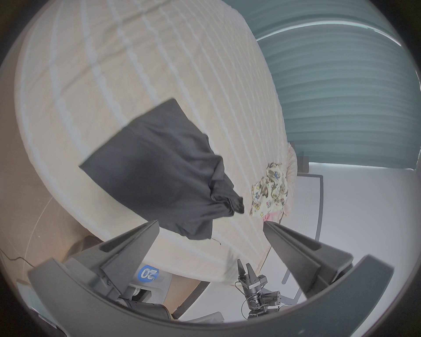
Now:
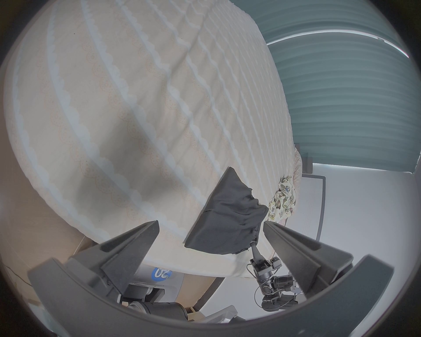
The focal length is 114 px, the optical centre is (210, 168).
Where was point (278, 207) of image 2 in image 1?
[265, 194]
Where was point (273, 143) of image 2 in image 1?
[255, 116]
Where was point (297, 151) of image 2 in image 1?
[291, 147]
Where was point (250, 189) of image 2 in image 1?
[204, 135]
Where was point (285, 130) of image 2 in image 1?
[274, 116]
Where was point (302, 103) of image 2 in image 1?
[294, 97]
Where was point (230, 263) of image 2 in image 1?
[183, 253]
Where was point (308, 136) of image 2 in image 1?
[303, 133]
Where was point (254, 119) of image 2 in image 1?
[221, 76]
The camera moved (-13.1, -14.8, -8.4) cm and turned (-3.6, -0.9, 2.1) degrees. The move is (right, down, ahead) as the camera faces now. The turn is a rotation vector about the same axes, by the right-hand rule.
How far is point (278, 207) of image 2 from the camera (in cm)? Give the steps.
Match in image 1: (265, 194)
Lens distortion: too large to triangulate
Depth ≈ 61.1 cm
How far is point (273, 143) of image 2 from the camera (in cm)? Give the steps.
Match in image 1: (255, 116)
Lens distortion: too large to triangulate
Depth ≈ 55.5 cm
